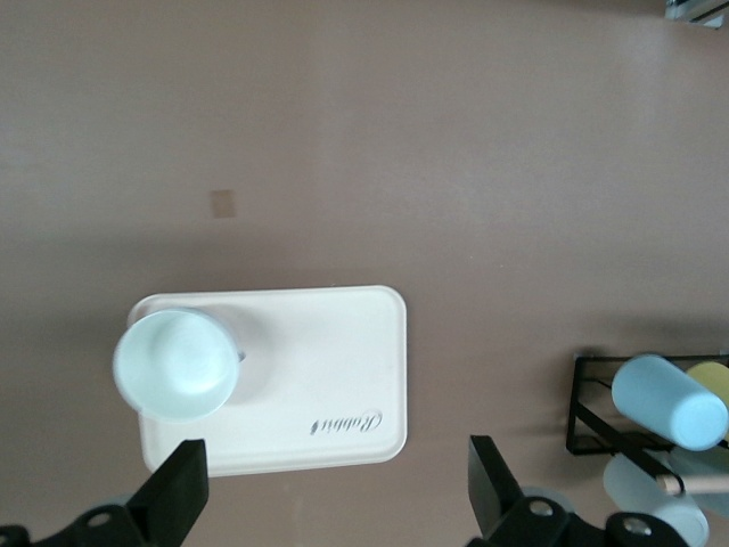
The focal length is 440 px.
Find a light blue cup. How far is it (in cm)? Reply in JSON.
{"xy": [669, 400], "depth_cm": 42.0}
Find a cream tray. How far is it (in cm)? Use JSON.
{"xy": [330, 365], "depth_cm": 52.0}
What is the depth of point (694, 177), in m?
0.534
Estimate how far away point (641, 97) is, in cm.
51.0
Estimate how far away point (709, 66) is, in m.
0.513
